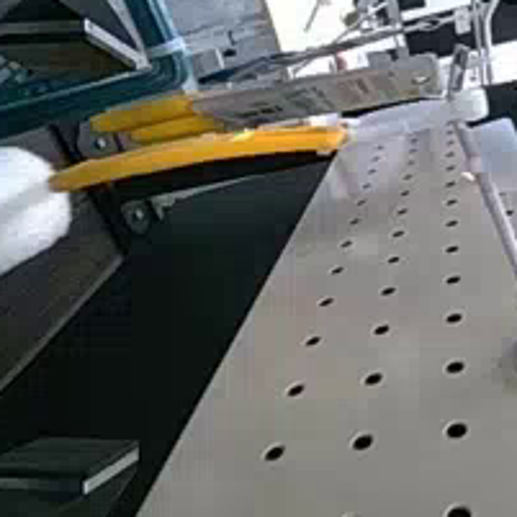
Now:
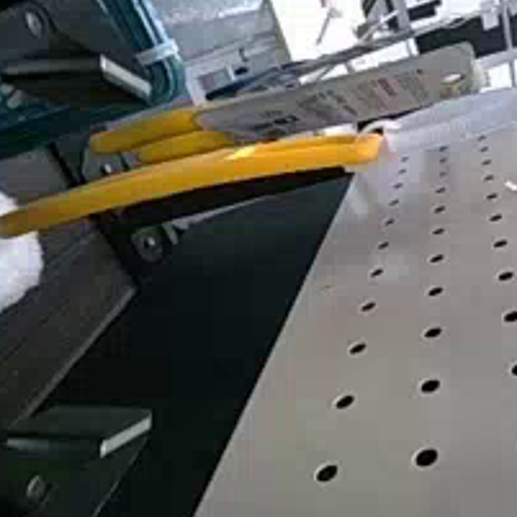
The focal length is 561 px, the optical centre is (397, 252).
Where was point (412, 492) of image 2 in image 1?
[361, 402]
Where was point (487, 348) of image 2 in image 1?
[429, 303]
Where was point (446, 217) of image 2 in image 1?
[410, 199]
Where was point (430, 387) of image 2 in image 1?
[382, 330]
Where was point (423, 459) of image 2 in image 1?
[370, 380]
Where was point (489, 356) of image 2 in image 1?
[430, 309]
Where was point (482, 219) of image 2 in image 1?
[440, 203]
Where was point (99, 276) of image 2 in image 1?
[89, 245]
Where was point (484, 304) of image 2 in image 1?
[432, 271]
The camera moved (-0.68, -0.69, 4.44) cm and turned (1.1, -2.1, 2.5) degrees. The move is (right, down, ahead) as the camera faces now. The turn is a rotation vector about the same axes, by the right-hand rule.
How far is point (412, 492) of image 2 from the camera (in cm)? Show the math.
In image 1: (361, 402)
Lens distortion: small
Corrected for the turn = (361, 402) rotated by (-1.1, 2.1, -2.5) degrees = (388, 414)
Disparity in y = 414 - 492 = -78 px
Pixels from centre = 414 - 252 = 162 px
Depth = (focal length * move down - pixels from centre * move ahead) / disparity = (561 * (-0.69) - 162 * 4.44) / (-78) = (-387.09 - 719.28) / (-78) = -1106.37 / (-78) = 14.2 cm
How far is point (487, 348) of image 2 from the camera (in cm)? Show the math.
In image 1: (429, 303)
Lens distortion: small
Corrected for the turn = (429, 303) rotated by (-1.1, 2.1, -2.5) degrees = (452, 312)
Disparity in y = 312 - 348 = -36 px
Pixels from centre = 312 - 252 = 60 px
Depth = (focal length * move down - pixels from centre * move ahead) / disparity = (561 * (-0.69) - 60 * 4.44) / (-36) = (-387.09 - 266.4) / (-36) = -653.49 / (-36) = 18.2 cm
